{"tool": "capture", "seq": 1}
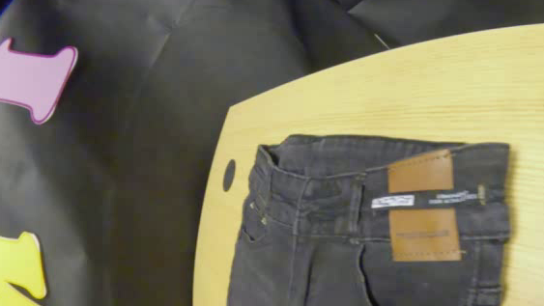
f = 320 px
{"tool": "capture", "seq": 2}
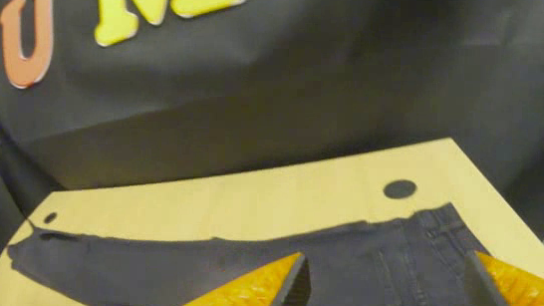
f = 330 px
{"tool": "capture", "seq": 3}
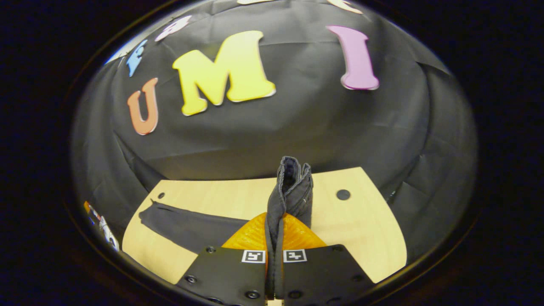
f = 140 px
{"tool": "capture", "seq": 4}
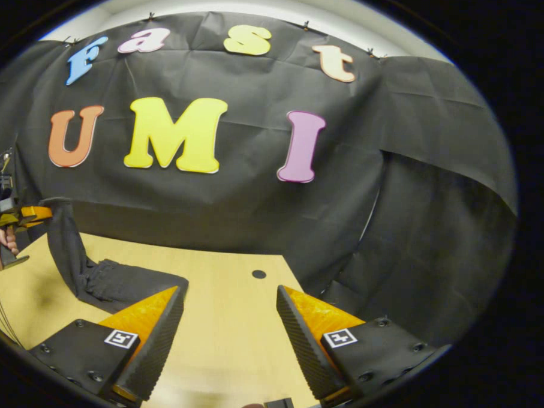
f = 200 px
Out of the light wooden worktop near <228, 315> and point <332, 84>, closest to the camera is the light wooden worktop near <228, 315>.
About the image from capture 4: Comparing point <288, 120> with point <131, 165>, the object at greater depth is point <288, 120>.
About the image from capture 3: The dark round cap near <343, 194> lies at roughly 410 millimetres from the camera.
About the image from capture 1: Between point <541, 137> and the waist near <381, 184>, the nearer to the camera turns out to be point <541, 137>.
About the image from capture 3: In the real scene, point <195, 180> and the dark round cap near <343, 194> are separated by 694 millimetres, point to point.
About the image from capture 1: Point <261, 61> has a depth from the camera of 643 millimetres.
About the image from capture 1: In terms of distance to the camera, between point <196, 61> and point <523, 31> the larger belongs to point <196, 61>.
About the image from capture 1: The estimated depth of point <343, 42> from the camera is 712 millimetres.
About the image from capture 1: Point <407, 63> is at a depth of 204 millimetres.
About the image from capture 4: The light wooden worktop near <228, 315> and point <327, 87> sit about 1029 millimetres from each other.
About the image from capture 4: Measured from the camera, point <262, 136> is 656 millimetres away.
